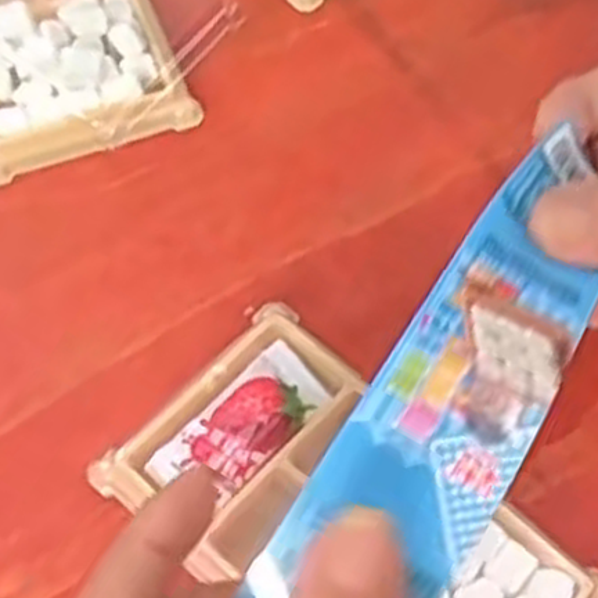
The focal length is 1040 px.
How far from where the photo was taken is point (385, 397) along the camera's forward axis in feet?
0.77

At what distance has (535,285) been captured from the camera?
0.26m

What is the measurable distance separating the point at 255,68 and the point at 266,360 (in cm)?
12.8

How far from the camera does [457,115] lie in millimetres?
387

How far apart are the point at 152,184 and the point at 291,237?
5.4 centimetres

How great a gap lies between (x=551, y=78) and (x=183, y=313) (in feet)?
0.55

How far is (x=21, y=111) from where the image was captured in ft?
1.23

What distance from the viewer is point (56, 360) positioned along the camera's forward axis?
0.34 m

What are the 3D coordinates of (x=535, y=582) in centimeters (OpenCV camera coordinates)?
(6.7, 8.1, 29.7)

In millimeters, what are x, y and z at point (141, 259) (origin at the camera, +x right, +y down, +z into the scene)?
(-53, -14, 360)

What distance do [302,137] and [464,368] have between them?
16.9cm

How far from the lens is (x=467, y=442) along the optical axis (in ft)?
0.76

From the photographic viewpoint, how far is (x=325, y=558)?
20.4 centimetres

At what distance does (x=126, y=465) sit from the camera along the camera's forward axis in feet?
1.03

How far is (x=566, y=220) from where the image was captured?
267mm

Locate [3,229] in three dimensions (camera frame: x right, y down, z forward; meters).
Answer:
(-0.101, -0.024, 0.366)

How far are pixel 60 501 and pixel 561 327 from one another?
0.525 ft
